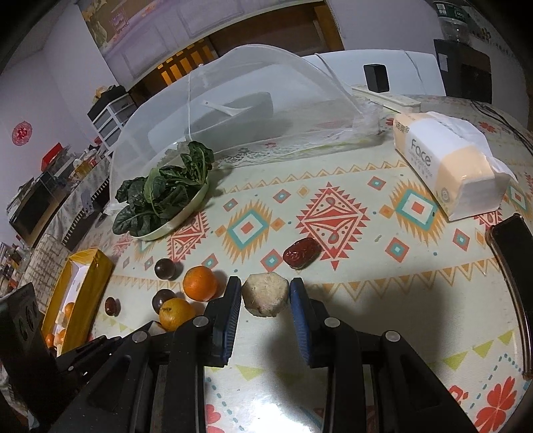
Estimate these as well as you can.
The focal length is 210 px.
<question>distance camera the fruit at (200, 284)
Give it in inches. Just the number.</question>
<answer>6.5</answer>
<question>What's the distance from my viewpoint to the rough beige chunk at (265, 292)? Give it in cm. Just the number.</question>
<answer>11.0</answer>
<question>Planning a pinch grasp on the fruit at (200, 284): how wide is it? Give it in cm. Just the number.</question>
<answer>3.1</answer>
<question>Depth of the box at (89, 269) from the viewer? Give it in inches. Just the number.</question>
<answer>9.3</answer>
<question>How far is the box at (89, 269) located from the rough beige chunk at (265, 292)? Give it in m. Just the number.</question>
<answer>0.310</answer>
